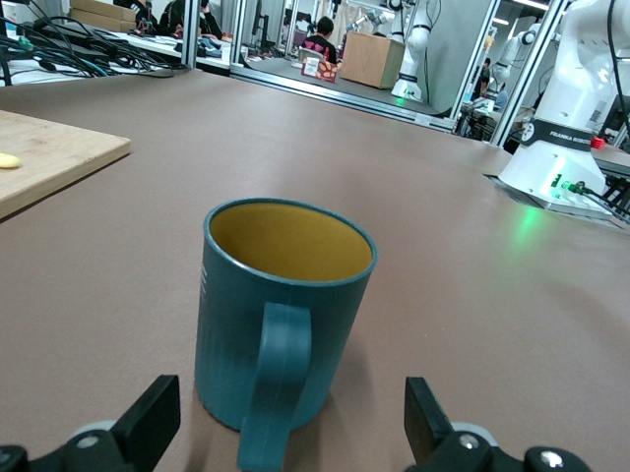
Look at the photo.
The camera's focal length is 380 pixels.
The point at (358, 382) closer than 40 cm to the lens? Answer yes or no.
yes

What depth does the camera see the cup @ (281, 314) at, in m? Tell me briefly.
In camera coordinates, the cup @ (281, 314) has a depth of 0.137 m.

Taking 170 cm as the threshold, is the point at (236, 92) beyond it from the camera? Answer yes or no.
no

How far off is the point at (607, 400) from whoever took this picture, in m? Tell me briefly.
From where the picture was taken, the point at (607, 400) is about 0.267 m away.

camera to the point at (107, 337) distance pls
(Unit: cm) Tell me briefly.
The point at (107, 337) appears at a camera distance of 21.8 cm.

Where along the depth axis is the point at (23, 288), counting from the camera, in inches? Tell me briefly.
The estimated depth of the point at (23, 288) from the camera is 9.4 in.

